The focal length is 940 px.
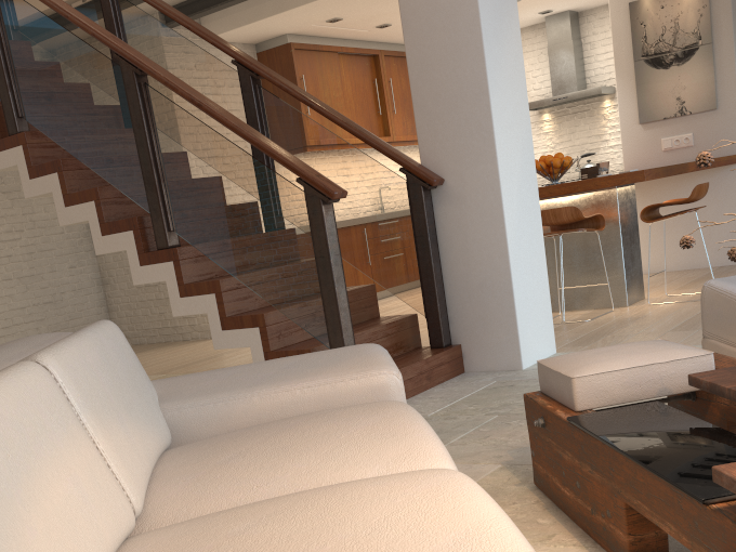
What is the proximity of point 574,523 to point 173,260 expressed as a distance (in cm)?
294

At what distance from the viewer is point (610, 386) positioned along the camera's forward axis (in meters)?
2.59

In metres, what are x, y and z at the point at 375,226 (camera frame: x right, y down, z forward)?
(0.04, -0.26, 5.34)

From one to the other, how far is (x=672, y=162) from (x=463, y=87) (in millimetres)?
4227

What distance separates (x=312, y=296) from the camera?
451cm

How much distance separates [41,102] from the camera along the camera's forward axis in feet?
17.6

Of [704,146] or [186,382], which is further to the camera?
[704,146]

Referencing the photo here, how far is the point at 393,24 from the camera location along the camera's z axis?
34.4 feet

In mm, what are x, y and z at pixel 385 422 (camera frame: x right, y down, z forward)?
(43, 344, 2203)

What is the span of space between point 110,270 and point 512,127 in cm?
603

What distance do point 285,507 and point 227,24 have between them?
8301 millimetres

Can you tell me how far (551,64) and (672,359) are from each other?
9.54 meters

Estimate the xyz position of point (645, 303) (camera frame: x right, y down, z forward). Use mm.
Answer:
(1974, 207, 6847)

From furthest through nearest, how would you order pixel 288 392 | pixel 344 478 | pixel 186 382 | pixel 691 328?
pixel 691 328 > pixel 186 382 > pixel 288 392 > pixel 344 478

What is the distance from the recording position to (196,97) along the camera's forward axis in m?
4.69

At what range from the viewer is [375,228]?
5342 mm

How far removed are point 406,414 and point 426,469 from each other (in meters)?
0.43

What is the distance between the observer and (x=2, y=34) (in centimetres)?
545

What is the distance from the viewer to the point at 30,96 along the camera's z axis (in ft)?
17.7

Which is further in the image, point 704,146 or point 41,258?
point 41,258

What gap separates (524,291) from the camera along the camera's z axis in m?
5.09

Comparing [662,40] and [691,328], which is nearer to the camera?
[691,328]

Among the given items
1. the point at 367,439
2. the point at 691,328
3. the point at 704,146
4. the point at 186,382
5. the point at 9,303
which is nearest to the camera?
the point at 367,439
